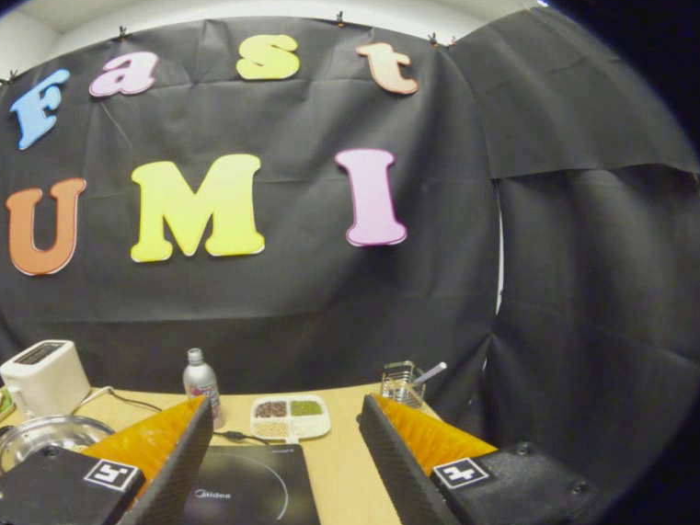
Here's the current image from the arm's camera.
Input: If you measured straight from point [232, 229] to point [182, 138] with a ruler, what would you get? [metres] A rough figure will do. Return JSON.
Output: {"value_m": 0.34}
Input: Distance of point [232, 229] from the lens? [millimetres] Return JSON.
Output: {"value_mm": 730}
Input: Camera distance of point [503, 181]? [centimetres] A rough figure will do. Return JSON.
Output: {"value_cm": 83}
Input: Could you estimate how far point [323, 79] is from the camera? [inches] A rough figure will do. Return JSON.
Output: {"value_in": 31}
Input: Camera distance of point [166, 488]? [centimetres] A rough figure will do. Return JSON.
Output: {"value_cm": 5}
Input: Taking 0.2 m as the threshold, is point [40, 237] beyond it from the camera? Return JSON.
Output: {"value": true}
